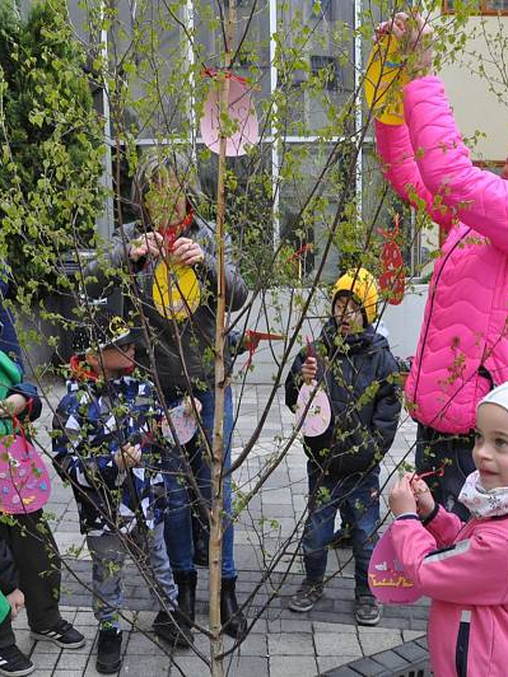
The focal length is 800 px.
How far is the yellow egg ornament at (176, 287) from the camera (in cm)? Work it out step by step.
Opposite edges: (176, 264), (176, 320)
Physical span ≈ 13.8 cm
Span in the image = 320 − 264 = 56 px
Depth = focal length × physical span / span in the image = 800 × 13.8 / 56 = 197.1 cm
